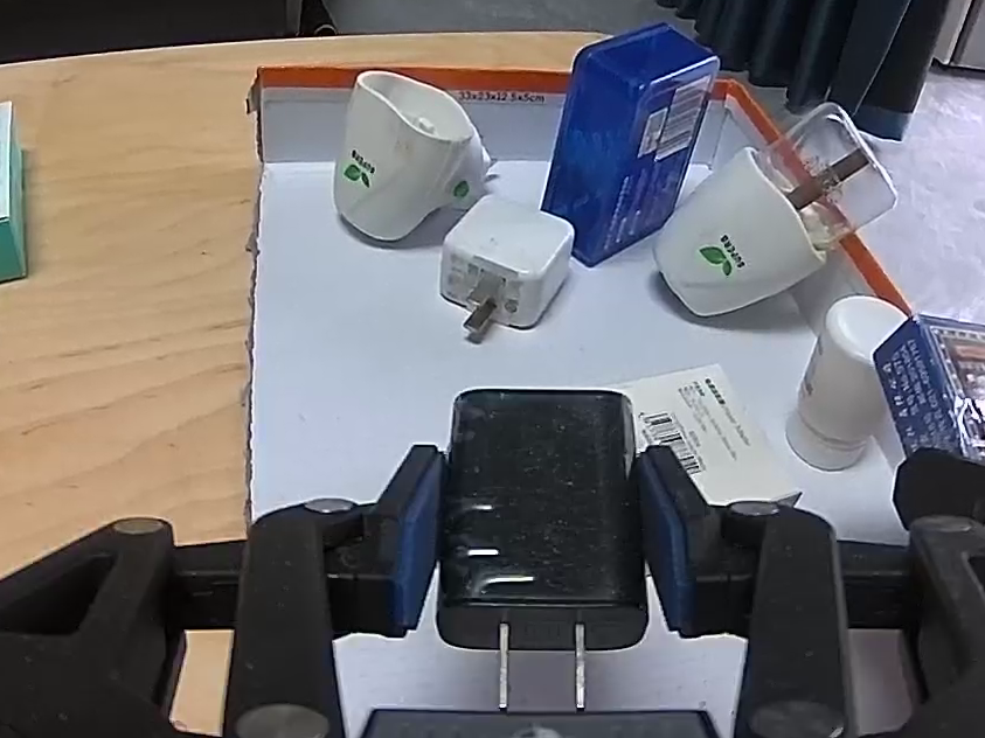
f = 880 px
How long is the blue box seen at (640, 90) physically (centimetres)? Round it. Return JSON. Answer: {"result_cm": 10}
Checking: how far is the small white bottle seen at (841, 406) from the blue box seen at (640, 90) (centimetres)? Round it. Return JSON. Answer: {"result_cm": 13}
